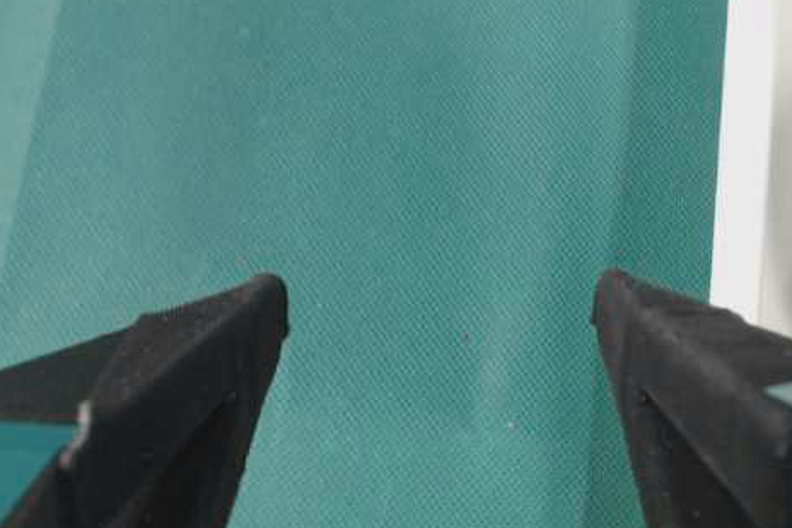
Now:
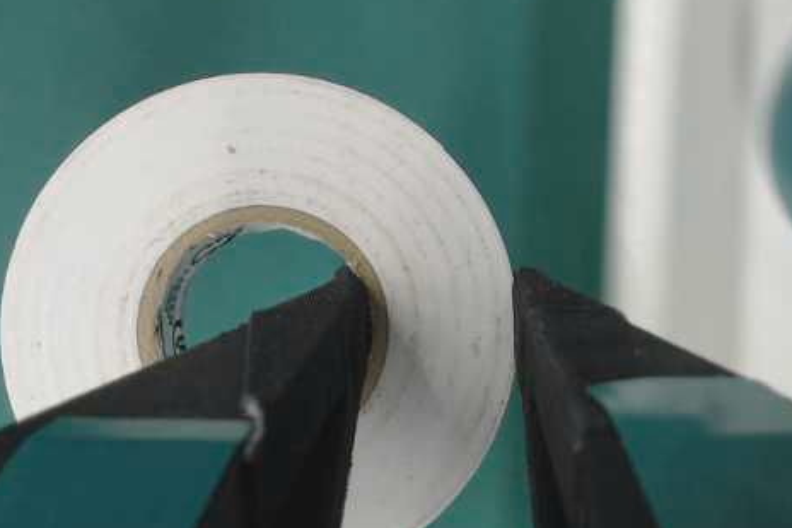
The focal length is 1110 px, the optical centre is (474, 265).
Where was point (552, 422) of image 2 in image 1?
on the gripper
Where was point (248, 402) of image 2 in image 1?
on the gripper
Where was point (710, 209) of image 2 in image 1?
hidden
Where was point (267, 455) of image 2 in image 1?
on the gripper
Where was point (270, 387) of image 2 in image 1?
on the gripper
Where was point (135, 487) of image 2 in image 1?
on the gripper
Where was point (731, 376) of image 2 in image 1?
on the gripper
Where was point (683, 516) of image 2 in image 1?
on the gripper
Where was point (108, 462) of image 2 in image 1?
on the gripper
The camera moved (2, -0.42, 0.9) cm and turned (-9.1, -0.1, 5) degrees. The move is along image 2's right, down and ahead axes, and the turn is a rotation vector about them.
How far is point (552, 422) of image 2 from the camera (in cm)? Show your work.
Same point in image 1: it moves with the camera, so can't triangulate
Depth ~ 11.5 cm
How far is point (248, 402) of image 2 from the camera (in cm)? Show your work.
Same point in image 1: it moves with the camera, so can't triangulate
Depth ~ 9.8 cm
